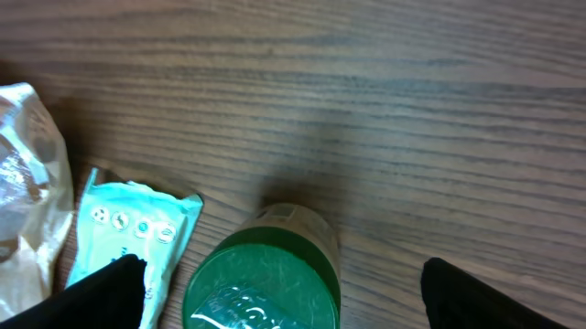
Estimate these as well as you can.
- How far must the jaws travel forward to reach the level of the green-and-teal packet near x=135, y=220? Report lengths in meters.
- approximately 0.086 meters
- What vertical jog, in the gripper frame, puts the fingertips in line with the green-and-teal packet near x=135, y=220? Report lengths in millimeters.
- down 42 millimeters
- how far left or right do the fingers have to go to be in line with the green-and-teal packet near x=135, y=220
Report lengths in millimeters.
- left 101 millimeters
